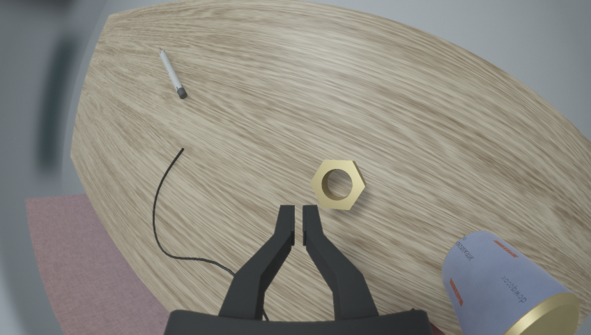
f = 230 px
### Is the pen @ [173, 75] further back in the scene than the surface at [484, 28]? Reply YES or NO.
NO.

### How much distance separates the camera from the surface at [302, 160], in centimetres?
Around 20.6 cm.

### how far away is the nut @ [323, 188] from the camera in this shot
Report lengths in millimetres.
Around 184 mm.

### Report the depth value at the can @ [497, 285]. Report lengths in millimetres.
Around 75 mm.

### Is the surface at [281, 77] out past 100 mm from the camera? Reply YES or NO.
YES.

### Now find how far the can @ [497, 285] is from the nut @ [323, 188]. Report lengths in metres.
Around 0.146 m.

